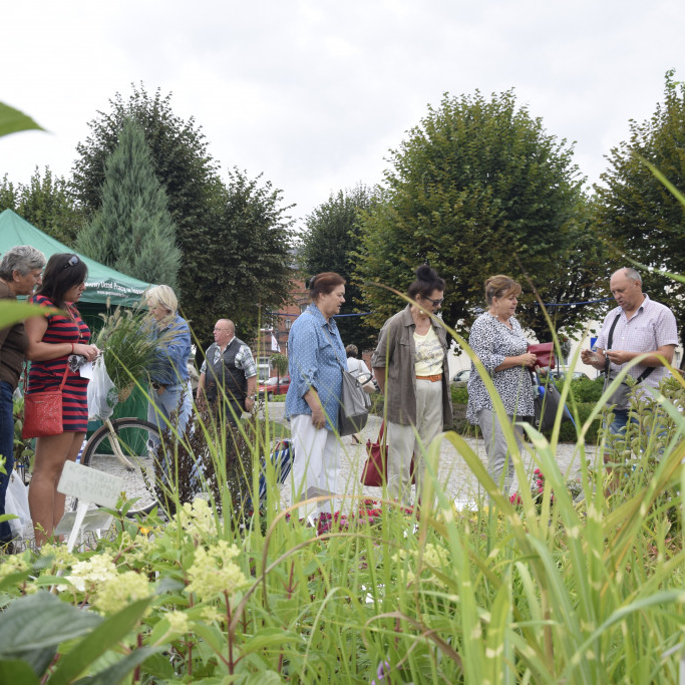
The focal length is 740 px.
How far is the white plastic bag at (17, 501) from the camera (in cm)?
415.2
